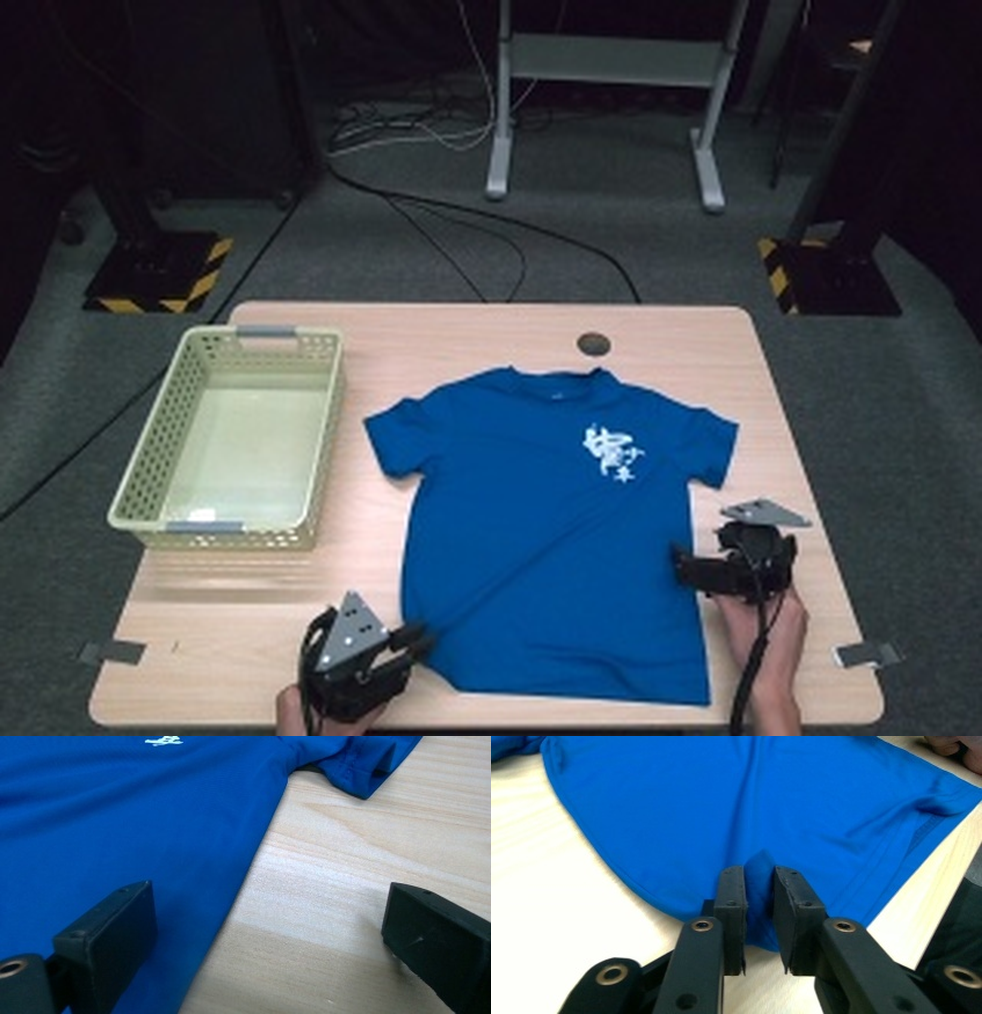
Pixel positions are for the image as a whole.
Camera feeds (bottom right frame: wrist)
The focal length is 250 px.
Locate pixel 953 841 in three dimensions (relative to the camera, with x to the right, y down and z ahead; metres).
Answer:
(0.193, -0.030, 0.222)

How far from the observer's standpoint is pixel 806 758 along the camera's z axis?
24.9 centimetres

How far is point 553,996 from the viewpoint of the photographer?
0.114m

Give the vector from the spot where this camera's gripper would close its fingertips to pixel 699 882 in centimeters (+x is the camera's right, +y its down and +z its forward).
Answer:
(-3.1, -0.3, 3.4)

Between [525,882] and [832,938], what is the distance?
16.6 centimetres

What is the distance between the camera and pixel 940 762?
0.301 meters

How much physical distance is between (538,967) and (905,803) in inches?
11.15

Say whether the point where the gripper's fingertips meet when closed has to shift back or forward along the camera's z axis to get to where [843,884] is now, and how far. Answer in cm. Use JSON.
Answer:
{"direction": "forward", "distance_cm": 5.2}

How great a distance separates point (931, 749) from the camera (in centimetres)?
31.7

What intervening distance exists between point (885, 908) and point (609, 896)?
176 millimetres

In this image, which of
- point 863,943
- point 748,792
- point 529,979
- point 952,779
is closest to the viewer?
point 863,943

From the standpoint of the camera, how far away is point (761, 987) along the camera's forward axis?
0.128 metres

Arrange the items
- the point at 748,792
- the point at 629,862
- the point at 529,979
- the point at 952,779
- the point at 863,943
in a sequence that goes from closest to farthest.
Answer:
the point at 863,943, the point at 529,979, the point at 629,862, the point at 748,792, the point at 952,779

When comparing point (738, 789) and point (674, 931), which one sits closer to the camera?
point (674, 931)

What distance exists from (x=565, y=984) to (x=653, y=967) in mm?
84

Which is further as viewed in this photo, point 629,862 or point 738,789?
point 738,789

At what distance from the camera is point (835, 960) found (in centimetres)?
6.3

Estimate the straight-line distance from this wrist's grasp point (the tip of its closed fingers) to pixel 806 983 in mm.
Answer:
60

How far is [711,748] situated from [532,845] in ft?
0.535

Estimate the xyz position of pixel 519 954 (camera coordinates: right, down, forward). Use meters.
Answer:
(-0.106, 0.039, 0.122)

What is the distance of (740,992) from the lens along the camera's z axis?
0.411 feet

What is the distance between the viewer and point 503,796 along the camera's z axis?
17.4 centimetres

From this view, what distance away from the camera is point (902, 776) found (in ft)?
0.836

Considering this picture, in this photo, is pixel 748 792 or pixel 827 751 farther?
pixel 827 751

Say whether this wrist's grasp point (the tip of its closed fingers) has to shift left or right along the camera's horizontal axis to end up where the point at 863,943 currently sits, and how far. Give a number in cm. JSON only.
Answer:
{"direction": "right", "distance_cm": 2.3}

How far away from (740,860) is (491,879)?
0.468 ft

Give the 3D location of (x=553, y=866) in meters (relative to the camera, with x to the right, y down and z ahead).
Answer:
(-0.111, -0.005, 0.151)
